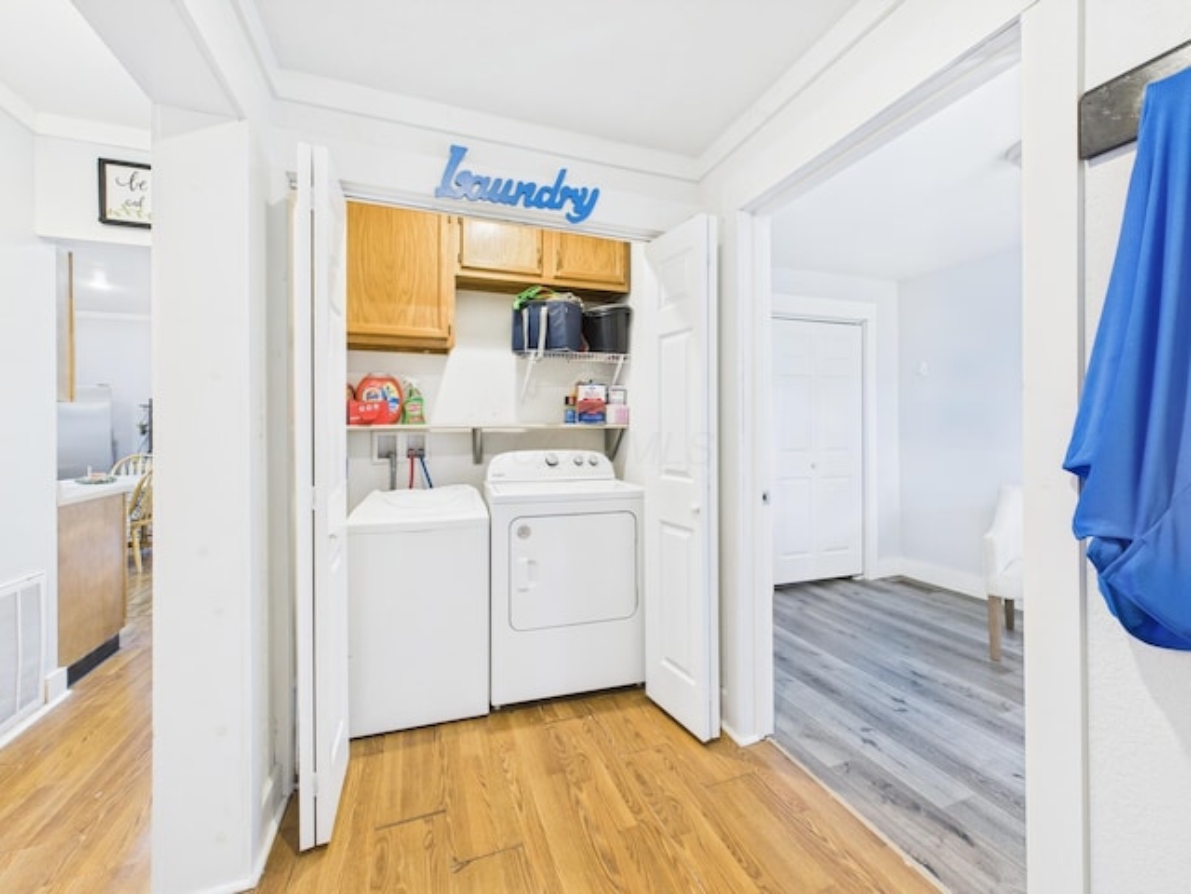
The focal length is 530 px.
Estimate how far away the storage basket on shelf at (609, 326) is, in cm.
275.3
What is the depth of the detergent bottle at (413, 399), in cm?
266.4
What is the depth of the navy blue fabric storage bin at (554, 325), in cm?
259.0
